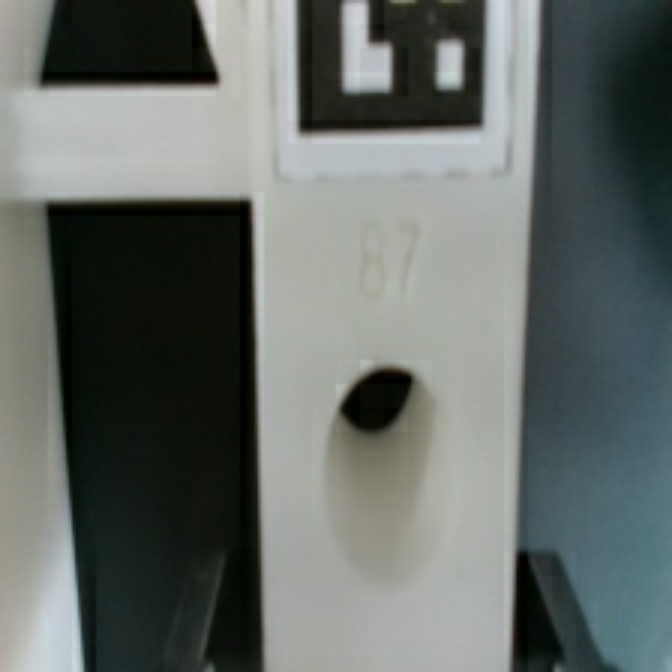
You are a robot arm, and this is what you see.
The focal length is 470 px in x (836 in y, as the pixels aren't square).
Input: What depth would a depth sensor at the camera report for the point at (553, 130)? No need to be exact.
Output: Roughly 80mm.
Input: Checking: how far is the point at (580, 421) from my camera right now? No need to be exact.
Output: Roughly 87mm.
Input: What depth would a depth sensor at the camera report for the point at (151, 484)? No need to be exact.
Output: Roughly 90mm.
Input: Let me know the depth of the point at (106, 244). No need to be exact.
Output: Roughly 84mm.
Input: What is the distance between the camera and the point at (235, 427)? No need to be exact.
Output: Roughly 88mm.
